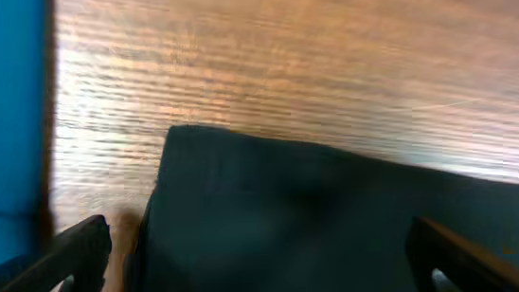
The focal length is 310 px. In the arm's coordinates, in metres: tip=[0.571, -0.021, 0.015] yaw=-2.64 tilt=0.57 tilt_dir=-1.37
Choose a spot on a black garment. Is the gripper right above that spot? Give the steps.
Black garment: at (280, 215)
Going straight down, the gripper lands at: (247, 216)
Error right in the image: about 0.013 m
Error up in the image: about -0.001 m
Image right, in the arm's axes = (cos(yaw), sin(yaw)) = (cos(-2.64), sin(-2.64)) = (-0.877, -0.481)
Image up, in the arm's axes = (-sin(yaw), cos(yaw)) = (0.481, -0.877)
Move = error right * image right + error up * image up = 0.013 * (-0.877, -0.481) + (-0.001) * (0.481, -0.877) = (-0.012, -0.005) m
Goal = tip + move = (0.571, -0.021) + (-0.012, -0.005) = (0.559, -0.026) m
Length of the move = sqrt((-0.012)^2 + (-0.005)^2) = 0.013 m
Lined up (within 0.02 m)? 0.013 < 0.02, so yes
